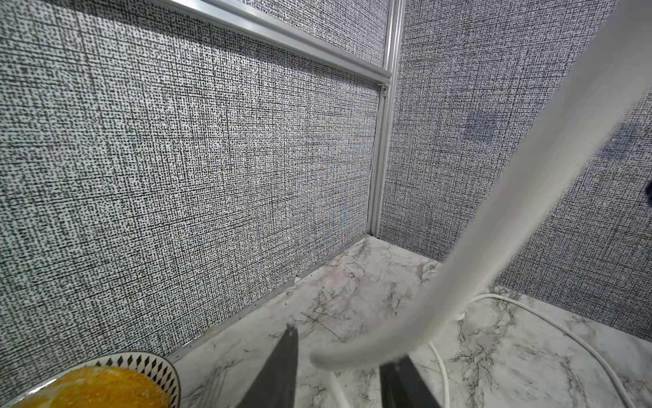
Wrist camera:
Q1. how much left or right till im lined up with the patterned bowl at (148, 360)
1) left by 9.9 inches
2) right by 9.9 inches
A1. 1) left by 9.9 inches

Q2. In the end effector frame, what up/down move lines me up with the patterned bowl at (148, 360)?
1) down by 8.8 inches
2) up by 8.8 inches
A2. 1) down by 8.8 inches

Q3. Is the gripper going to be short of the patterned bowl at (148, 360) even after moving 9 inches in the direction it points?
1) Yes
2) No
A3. 2) No

